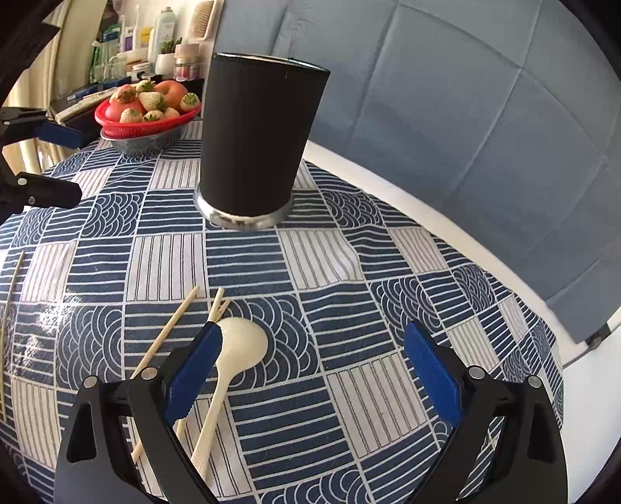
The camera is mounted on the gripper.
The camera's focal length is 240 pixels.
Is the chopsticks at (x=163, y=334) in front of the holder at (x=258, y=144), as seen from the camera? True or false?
True
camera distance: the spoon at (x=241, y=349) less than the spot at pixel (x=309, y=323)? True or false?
True
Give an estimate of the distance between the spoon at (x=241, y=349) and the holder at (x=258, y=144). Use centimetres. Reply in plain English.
About 15.4 cm.
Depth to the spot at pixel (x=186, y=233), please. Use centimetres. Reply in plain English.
It's 20.6 cm away.
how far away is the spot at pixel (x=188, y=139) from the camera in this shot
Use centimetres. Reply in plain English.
Roughly 32.3 cm from the viewpoint.
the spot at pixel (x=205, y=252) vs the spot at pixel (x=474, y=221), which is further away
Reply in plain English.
The spot at pixel (x=474, y=221) is further away.
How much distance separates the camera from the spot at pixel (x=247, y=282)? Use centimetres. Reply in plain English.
19.3 cm from the camera.
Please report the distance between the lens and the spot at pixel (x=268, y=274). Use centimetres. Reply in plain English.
Looks like 20.5 cm.
